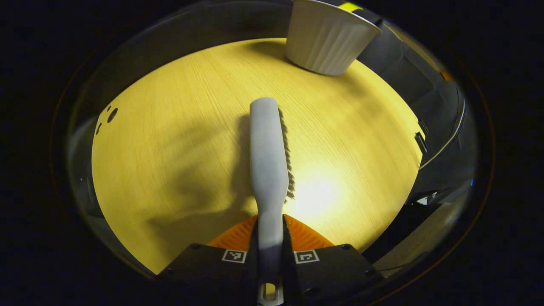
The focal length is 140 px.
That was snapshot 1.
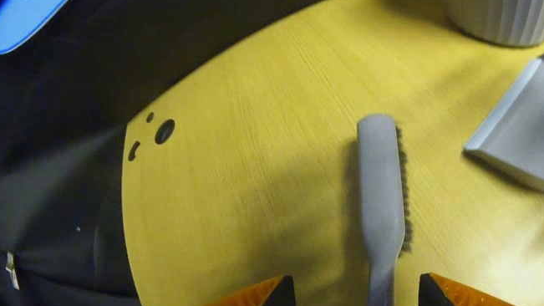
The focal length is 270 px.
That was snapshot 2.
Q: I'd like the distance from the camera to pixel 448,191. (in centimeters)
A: about 20.0 cm
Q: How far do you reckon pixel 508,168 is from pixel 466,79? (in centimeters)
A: about 14.1 cm
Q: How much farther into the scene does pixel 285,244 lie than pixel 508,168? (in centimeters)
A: about 9.3 cm
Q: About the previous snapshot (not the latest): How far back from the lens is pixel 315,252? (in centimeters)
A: about 6.7 cm
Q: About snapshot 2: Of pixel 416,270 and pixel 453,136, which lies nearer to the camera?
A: pixel 416,270
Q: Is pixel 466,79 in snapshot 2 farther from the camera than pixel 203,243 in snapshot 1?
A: yep
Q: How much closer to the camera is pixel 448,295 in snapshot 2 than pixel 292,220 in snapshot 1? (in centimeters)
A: 3.2 cm
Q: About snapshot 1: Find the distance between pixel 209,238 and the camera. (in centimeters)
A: about 13.6 cm
